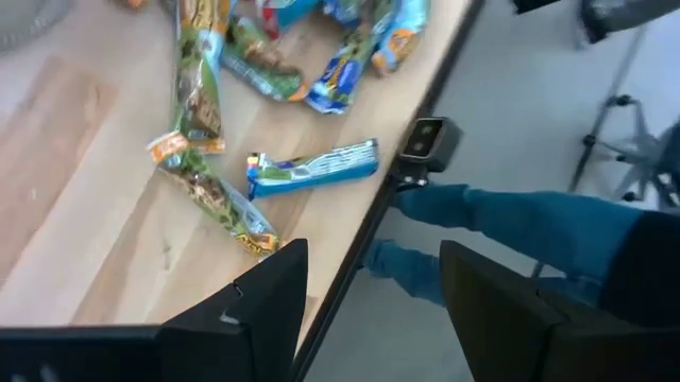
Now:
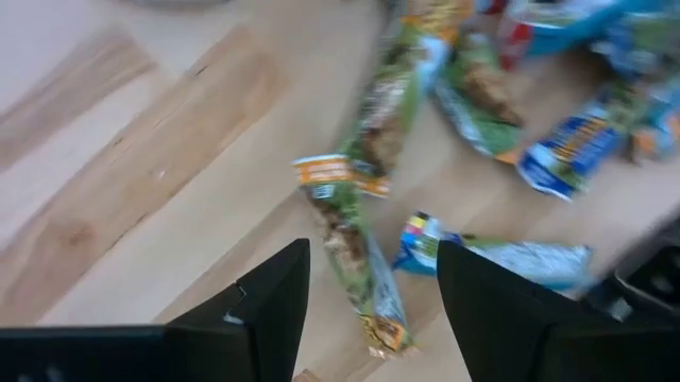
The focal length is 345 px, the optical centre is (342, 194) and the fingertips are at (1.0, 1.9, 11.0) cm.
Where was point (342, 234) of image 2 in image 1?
[201, 186]
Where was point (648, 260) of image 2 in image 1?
[411, 135]
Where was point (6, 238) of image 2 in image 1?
out of view
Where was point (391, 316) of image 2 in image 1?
[263, 231]
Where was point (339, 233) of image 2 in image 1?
[199, 186]
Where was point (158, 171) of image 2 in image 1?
[30, 192]
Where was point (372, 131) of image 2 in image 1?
[193, 107]
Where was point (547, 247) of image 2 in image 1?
[347, 148]
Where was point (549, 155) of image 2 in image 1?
[325, 87]
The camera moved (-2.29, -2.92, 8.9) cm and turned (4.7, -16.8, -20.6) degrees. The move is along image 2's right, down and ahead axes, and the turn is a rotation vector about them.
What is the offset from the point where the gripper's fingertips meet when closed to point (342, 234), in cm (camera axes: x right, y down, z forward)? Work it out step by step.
Same point in image 1: (201, 186)
Lens distortion: small
Corrected for the turn = (201, 186) rotated by (-4.7, 16.8, 20.6) degrees = (313, 185)
Parallax in y = 185 − 234 = -49 px
Pixels from centre = 185 − 194 = -9 px
Depth = (focal length × move down − pixels from centre × move ahead) ÷ parallax = (345 × (-2.92) − (-9) × 8.9) ÷ (-49) = (-1007.4 − (-80.1)) ÷ (-49) = -927.3 ÷ (-49) = 18.9 cm
Right of the camera = (x − centre x) × depth ÷ focal length = (342 − 342) × 18.9 ÷ 345 = 0.0 cm
Down from the camera = (y − centre y) × depth ÷ focal length = (234 − 194) × 18.9 ÷ 345 = 2.2 cm
From the fingertips = (right, down, depth) − fingertips = (0.0, 2.2, 18.9) − (1.0, 1.9, 11.0) = (-1.0, 0.3, 7.9) cm
Between the fingers? no
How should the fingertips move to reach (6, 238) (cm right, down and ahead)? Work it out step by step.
Same point in image 1: out of view, so can't triangulate
Depth by eye ≈ 18.5 cm
Right of the camera ≈ -18.2 cm
Down from the camera ≈ 2.4 cm
From the fingertips = (right, down, depth) − fingertips = (-18.2, 2.4, 18.5) − (1.0, 1.9, 11.0) = (-19.2, 0.5, 7.5) cm
Between the fingers? no
